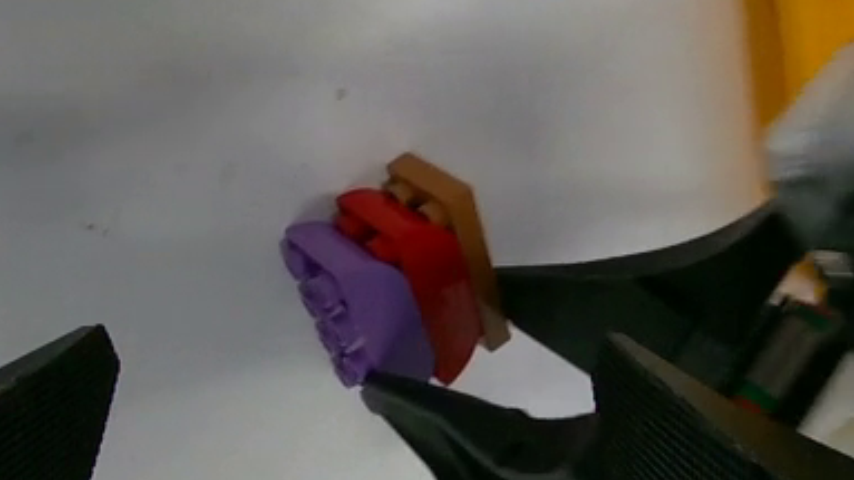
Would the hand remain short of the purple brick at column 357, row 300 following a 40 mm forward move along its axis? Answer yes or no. Yes.
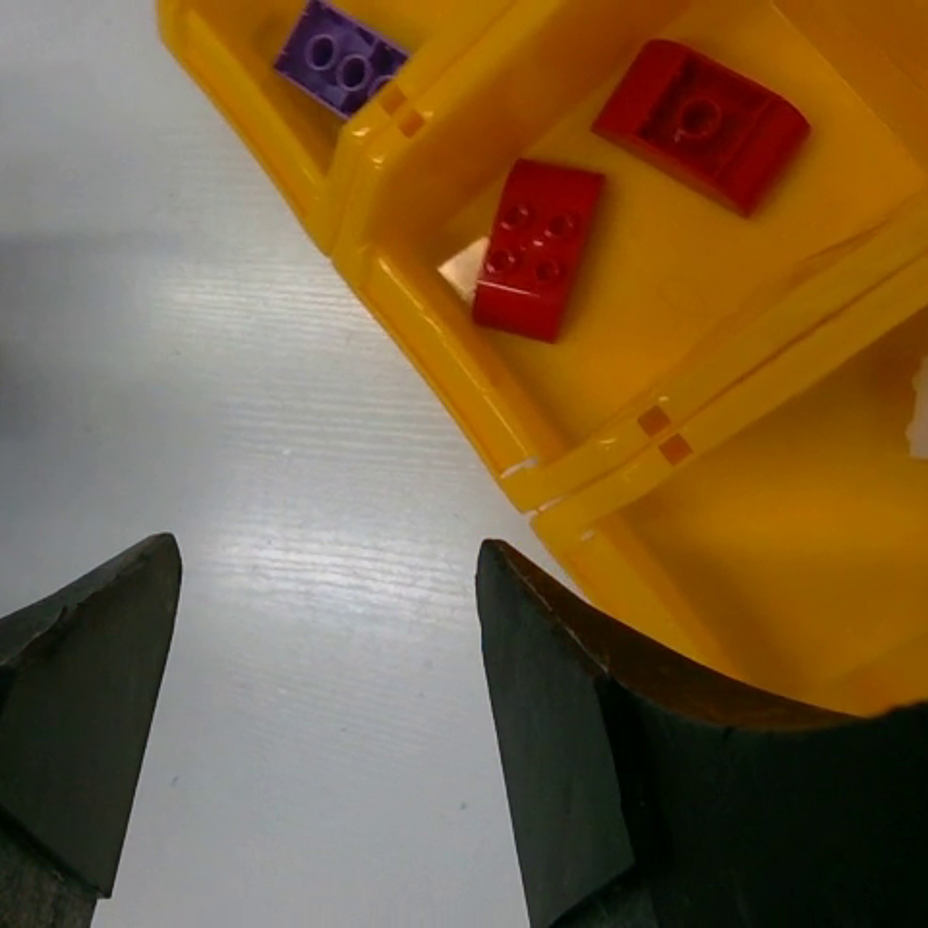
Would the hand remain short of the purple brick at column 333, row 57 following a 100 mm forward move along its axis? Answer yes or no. Yes.
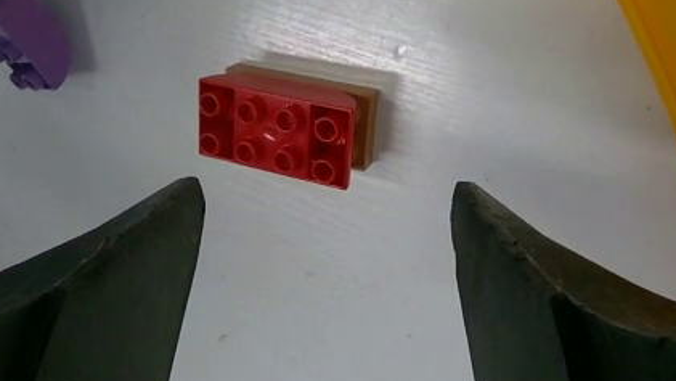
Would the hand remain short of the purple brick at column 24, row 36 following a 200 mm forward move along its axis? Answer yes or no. No.
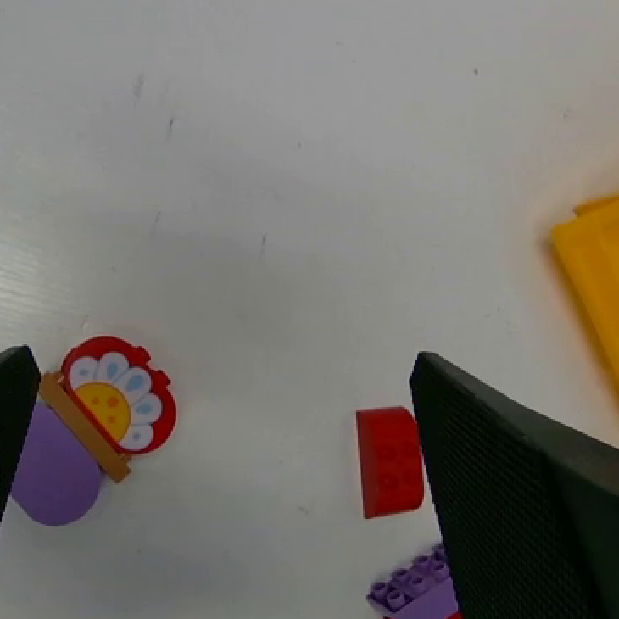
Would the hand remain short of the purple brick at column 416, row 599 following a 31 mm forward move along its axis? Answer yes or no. No.
